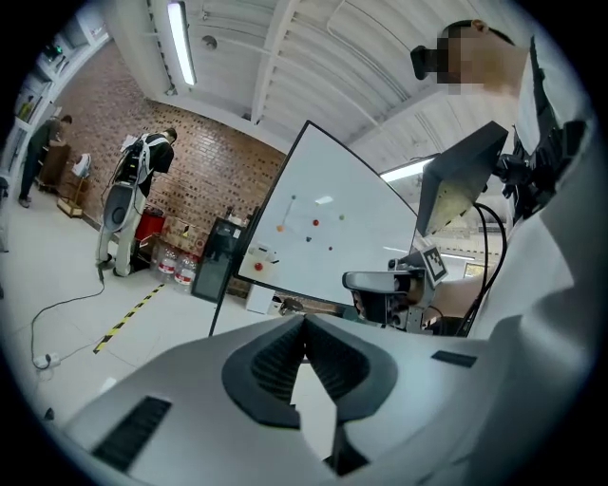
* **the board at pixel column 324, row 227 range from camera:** 0.8 metres
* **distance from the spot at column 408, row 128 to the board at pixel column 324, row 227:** 2.0 metres
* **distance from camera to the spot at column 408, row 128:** 1.4 metres
